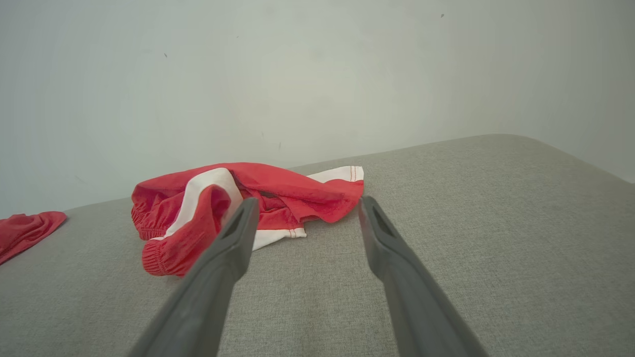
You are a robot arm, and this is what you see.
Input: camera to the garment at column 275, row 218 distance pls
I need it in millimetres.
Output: 275 mm from the camera.
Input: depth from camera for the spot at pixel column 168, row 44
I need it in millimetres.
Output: Approximately 553 mm.
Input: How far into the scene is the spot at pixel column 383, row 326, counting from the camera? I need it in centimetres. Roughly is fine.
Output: 18 cm from the camera.
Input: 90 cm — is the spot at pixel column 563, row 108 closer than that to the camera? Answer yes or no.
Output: Yes
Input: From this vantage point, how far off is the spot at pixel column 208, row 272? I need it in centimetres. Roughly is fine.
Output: Somewhere near 7 cm.
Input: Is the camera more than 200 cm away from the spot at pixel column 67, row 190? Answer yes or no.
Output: No
